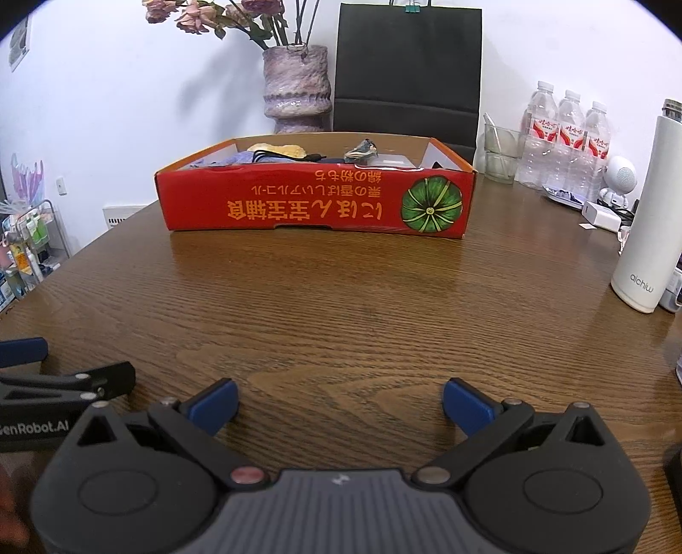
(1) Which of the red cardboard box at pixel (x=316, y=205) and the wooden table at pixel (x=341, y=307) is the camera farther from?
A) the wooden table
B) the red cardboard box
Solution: B) the red cardboard box
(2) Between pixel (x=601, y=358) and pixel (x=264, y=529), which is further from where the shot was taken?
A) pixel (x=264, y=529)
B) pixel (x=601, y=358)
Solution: B) pixel (x=601, y=358)
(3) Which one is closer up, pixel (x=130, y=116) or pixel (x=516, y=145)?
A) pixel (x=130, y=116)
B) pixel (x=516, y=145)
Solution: B) pixel (x=516, y=145)
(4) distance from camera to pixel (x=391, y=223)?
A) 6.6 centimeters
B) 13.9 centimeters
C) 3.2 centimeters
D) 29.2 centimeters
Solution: D) 29.2 centimeters
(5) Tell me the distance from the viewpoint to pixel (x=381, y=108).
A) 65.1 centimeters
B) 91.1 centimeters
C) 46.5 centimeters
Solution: C) 46.5 centimeters
